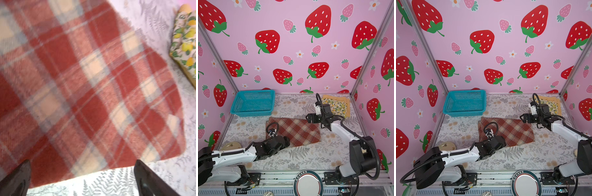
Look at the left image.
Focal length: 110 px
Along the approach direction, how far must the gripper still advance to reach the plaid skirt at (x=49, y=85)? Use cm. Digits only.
7

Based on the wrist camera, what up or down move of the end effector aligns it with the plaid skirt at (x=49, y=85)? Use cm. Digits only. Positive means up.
+5

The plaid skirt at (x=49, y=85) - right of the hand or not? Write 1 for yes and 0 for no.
0

